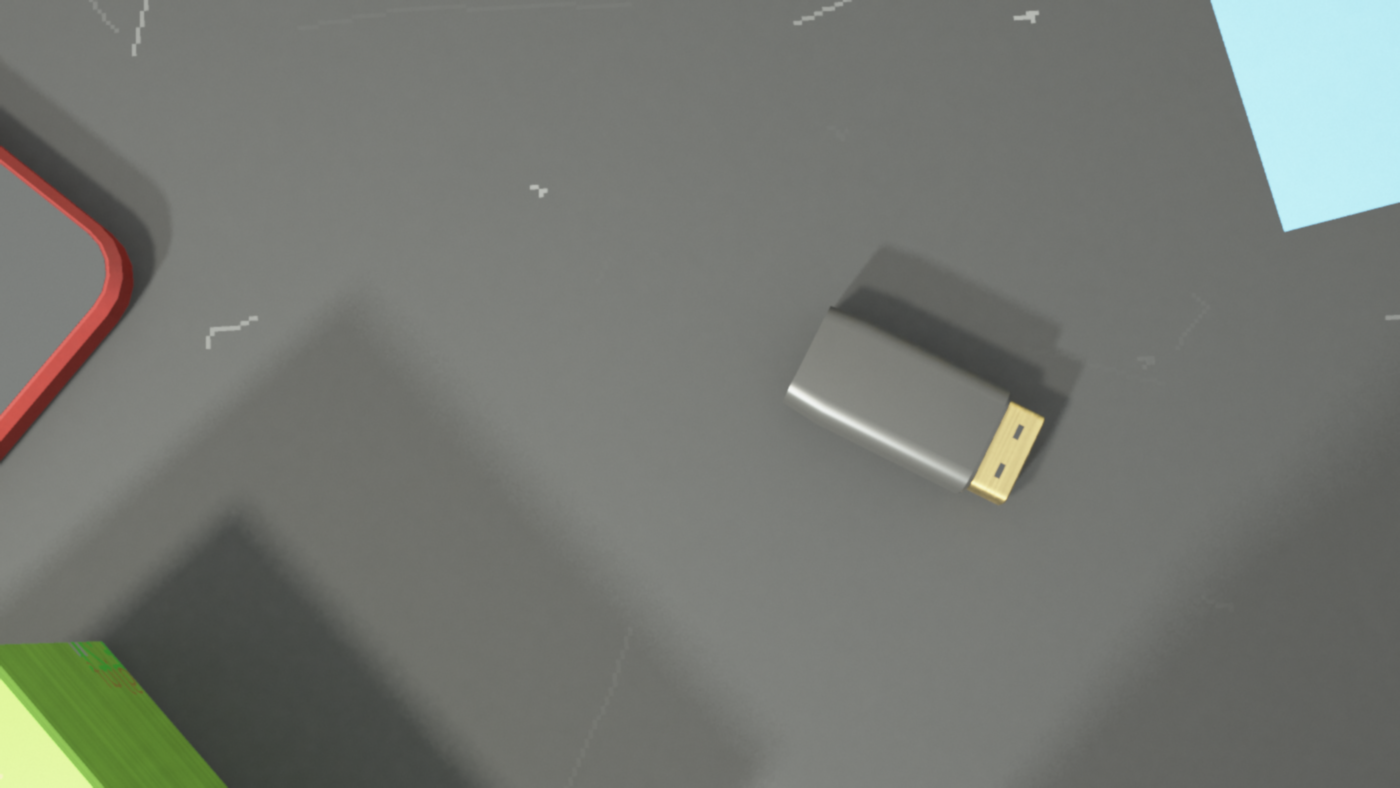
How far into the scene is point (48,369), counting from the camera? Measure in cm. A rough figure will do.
25 centimetres.
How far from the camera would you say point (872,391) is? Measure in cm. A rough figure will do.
25 centimetres.
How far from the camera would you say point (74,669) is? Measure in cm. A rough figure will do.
23 centimetres.
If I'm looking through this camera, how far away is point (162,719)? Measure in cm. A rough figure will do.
25 centimetres.
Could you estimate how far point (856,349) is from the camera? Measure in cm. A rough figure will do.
25 centimetres.
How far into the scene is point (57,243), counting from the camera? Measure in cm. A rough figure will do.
25 centimetres.
